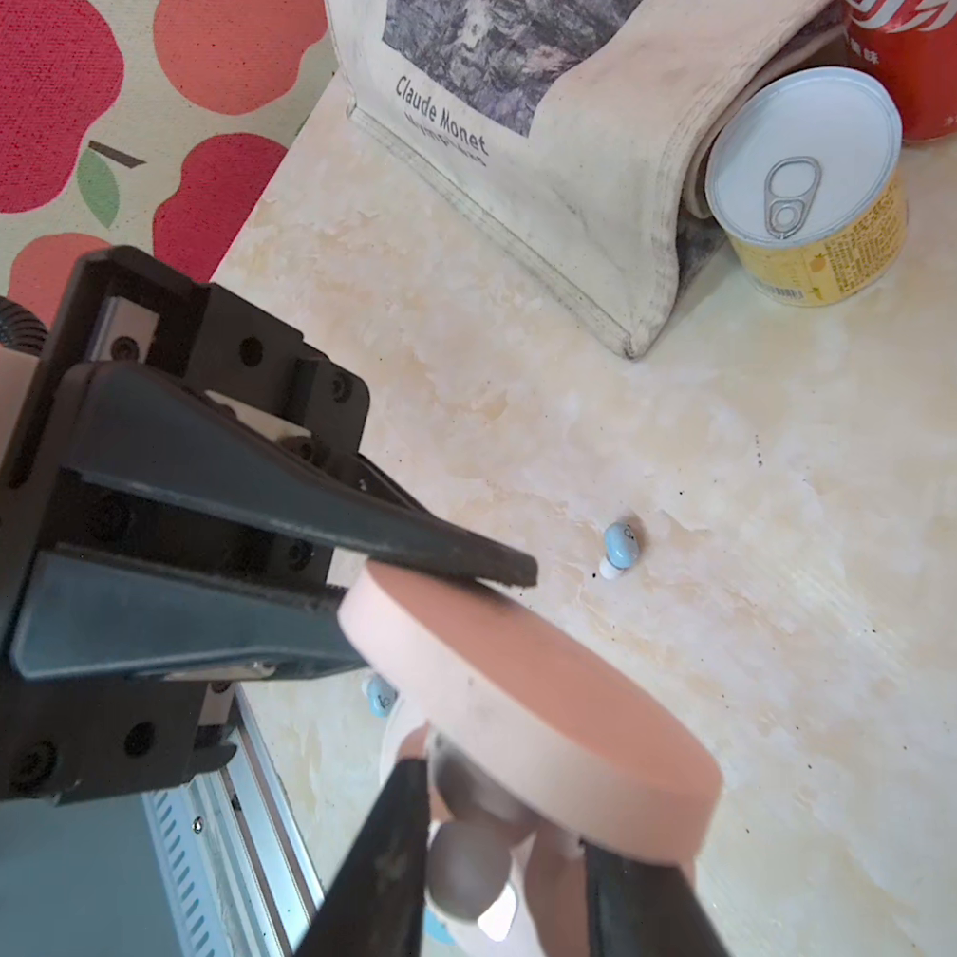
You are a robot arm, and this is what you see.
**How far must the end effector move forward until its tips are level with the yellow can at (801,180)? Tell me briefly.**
Looks like 21.6cm.

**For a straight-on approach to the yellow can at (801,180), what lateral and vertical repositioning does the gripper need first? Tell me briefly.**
12.2cm right and 5.7cm up, roughly.

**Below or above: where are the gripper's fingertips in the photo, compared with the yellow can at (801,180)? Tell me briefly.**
In the photo, the gripper's fingertips are below the yellow can at (801,180).

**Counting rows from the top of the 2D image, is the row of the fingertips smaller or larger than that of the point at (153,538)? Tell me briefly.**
The row number is larger for the fingertips.

